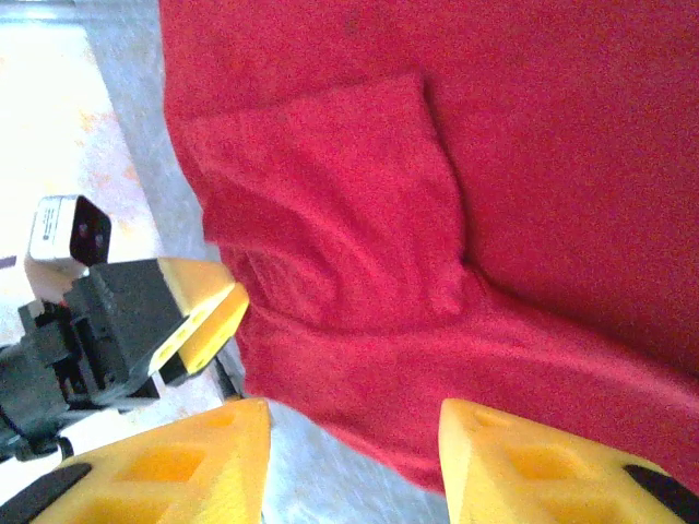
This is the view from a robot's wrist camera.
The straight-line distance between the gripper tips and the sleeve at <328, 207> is 15.0 cm.
